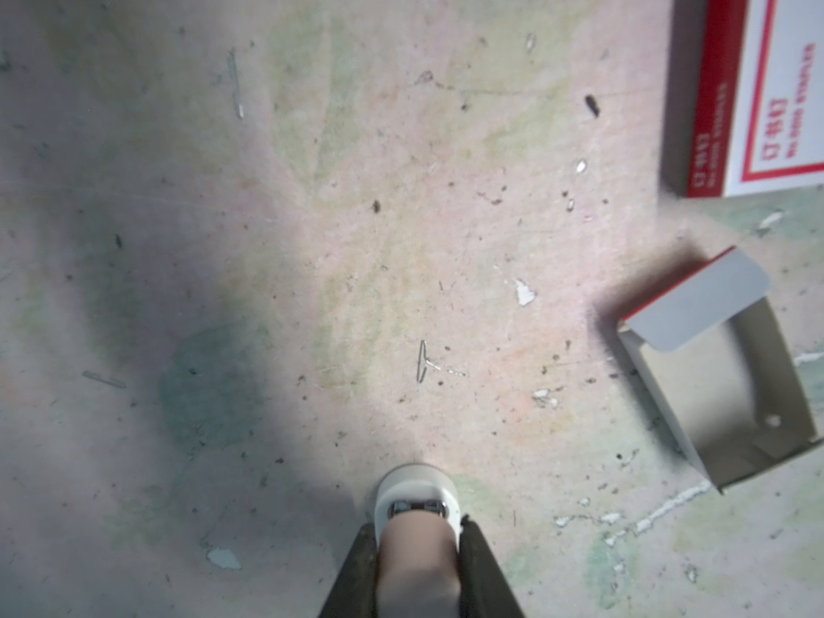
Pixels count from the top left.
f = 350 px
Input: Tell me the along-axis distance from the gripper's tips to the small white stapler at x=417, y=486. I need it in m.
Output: 0.017 metres
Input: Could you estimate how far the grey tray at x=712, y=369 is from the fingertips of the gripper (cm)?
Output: 9.6 centimetres
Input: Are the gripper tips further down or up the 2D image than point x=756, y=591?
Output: up
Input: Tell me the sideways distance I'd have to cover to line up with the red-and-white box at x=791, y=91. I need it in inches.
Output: 2.9 inches to the right
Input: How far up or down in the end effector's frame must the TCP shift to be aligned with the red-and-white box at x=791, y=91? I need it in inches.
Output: 3.8 inches up
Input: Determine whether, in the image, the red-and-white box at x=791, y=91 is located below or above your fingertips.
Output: above
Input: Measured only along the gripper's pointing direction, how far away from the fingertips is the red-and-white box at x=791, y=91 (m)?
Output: 0.019 metres
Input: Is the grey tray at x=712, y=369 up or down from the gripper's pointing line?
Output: up
